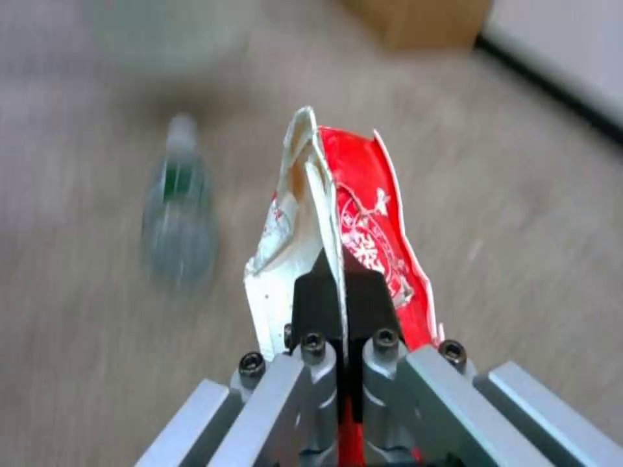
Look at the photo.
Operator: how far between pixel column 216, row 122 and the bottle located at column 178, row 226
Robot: 199 millimetres
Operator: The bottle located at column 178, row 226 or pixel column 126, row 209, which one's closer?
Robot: the bottle located at column 178, row 226
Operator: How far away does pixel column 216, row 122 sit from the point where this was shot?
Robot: 425 millimetres
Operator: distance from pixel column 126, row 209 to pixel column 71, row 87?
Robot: 201 millimetres
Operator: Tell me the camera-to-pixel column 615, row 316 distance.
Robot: 357 millimetres
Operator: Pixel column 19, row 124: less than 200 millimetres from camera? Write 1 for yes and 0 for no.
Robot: 0
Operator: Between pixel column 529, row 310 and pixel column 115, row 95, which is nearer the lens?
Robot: pixel column 529, row 310
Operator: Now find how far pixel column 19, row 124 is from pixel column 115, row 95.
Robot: 104 millimetres
